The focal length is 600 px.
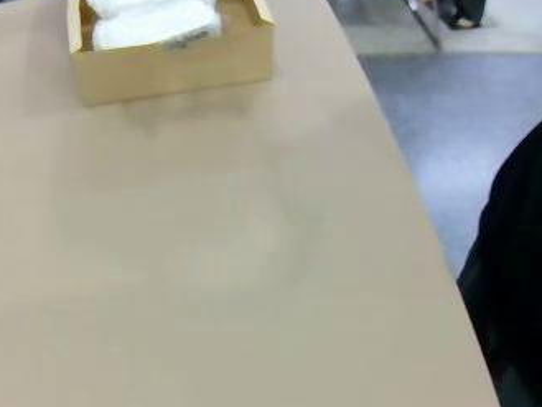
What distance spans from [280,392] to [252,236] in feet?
0.559

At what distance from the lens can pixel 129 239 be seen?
0.605m

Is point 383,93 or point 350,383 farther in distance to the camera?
point 383,93

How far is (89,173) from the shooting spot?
65.9 cm

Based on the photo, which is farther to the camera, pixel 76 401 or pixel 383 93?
pixel 383 93

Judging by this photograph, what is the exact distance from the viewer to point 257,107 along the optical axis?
73.4cm

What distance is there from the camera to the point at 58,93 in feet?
2.446

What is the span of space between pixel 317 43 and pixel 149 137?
283 mm

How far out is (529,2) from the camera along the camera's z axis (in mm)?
2698

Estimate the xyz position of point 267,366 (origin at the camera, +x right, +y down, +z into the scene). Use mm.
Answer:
(-2, 145, 524)

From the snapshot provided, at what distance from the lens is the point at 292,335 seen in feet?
1.787

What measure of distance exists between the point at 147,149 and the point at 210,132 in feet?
0.250

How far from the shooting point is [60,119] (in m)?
0.715

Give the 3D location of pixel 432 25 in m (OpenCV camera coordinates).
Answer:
(0.698, -0.773, 2.461)

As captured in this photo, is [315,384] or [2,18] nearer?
[315,384]

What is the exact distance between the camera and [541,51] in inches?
95.97

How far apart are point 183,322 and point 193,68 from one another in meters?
0.329

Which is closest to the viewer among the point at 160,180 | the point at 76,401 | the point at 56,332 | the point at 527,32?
the point at 76,401

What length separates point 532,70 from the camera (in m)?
2.339

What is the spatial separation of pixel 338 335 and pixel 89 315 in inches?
9.33

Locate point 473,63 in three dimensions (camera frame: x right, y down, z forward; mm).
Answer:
(824, -581, 2317)

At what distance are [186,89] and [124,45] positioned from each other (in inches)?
3.99

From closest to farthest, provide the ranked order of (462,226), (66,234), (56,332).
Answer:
(56,332) < (66,234) < (462,226)
